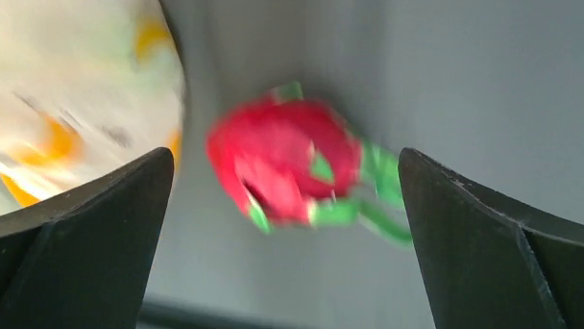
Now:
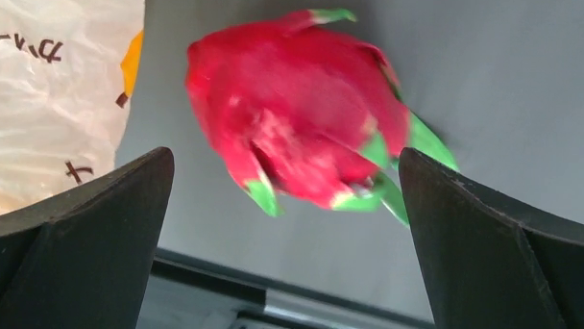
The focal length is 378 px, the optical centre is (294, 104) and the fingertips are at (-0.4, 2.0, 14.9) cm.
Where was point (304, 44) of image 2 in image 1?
[271, 113]
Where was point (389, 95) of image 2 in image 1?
[337, 133]
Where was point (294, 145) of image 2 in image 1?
[266, 177]
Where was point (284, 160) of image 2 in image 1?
[264, 186]
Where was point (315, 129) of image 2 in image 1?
[279, 164]
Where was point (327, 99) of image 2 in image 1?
[285, 144]
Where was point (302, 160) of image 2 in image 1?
[273, 186]
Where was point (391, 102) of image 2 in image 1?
[338, 138]
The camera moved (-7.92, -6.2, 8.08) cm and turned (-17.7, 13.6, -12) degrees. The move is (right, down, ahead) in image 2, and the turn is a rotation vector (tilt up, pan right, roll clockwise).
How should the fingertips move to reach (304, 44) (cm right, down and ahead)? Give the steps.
Match in image 1: (271, 113)
Lens distortion: small
With the camera's turn undone = (271, 113) rotated by (17.7, -13.6, 12) degrees = (186, -24)
Parallax in x = 186 − 304 = -118 px
Pixels from centre = 186 − 294 = -108 px
Depth = (focal length × move right − pixels from centre × move ahead) ÷ parallax = (378 × (-7.92) − (-108) × 8.08) ÷ (-118) = (-2993.76 − (-872.64)) ÷ (-118) = -2121.12 ÷ (-118) = 18.0 cm
Right of the camera = (x − centre x) × depth ÷ focal length = (304 − 294) × 18.0 ÷ 378 = 0.5 cm
Down from the camera = (y − centre y) × depth ÷ focal length = (44 − 104) × 18.0 ÷ 378 = -2.9 cm
From the fingertips = (right, down, depth) − fingertips = (0.5, -2.9, 18.0) − (-0.4, 2.0, 14.9) = (0.9, -4.9, 3.1) cm
If I closed now, would that point be between the fingertips? no
